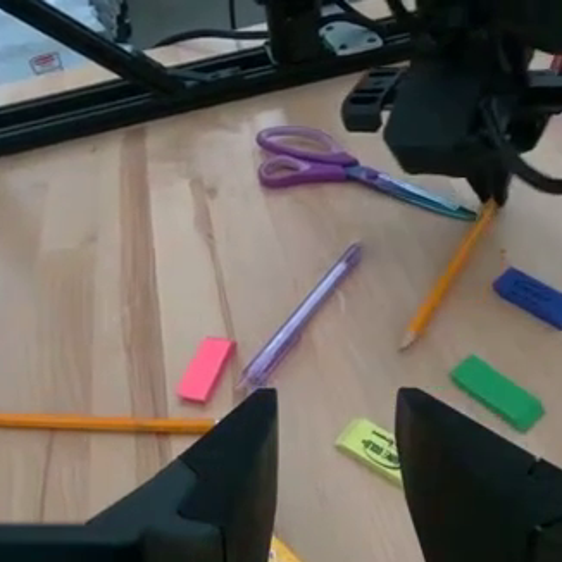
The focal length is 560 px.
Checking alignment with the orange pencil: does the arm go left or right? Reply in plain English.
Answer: That's right.
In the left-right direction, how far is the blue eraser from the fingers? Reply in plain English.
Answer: 5.6 in right, approximately.
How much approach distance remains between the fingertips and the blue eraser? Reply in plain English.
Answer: Something like 8.8 in.
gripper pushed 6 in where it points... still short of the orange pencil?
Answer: yep
